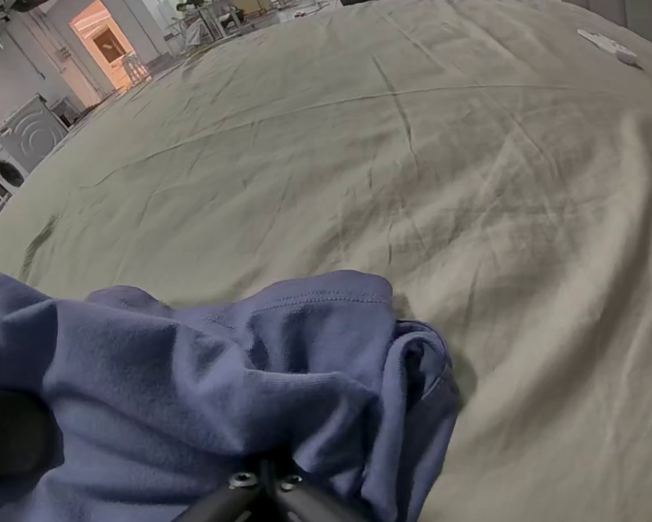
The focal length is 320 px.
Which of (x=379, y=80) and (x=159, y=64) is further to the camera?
(x=159, y=64)

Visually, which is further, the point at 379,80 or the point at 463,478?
the point at 379,80

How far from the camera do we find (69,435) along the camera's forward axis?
0.287 ft

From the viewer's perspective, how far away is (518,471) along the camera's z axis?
0.076m

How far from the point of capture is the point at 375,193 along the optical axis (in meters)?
0.169

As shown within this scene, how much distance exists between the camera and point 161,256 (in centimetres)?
18.2

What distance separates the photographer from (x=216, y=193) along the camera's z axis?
0.684 ft

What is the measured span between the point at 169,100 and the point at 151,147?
0.212 metres

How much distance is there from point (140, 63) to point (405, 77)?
7308mm

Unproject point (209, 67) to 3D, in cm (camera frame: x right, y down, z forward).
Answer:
(-21.4, -40.9, 55.7)

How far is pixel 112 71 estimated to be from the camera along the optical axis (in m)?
5.130

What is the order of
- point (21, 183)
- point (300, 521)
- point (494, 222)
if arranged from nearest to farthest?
point (300, 521)
point (494, 222)
point (21, 183)

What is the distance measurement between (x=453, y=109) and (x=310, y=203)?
135 millimetres

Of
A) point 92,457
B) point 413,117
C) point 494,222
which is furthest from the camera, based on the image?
point 413,117

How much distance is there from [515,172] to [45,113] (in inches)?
123.79

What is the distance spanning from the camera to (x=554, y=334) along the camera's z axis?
3.98 inches

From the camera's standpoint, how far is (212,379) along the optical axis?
0.289ft

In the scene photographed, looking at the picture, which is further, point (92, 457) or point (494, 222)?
point (494, 222)

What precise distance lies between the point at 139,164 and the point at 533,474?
0.394 m

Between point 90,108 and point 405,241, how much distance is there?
8036 mm

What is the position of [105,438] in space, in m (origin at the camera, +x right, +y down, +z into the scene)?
(-0.081, 0.063, 0.084)

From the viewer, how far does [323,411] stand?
0.278 ft

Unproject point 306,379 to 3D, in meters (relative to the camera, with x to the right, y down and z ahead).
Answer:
(-0.005, 0.034, 0.086)
